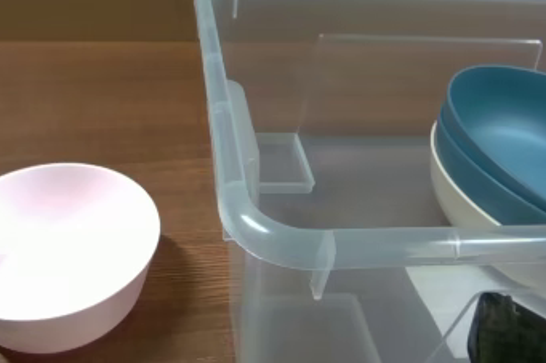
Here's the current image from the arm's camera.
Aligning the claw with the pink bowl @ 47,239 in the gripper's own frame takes 112 millimeters left and 133 millimeters down.
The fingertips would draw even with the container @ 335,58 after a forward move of 324 millimeters.
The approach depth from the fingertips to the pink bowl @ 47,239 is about 195 millimeters.
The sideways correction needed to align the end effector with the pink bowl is 112 millimeters left.
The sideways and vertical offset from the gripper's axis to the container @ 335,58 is 88 millimeters right and 55 millimeters down.
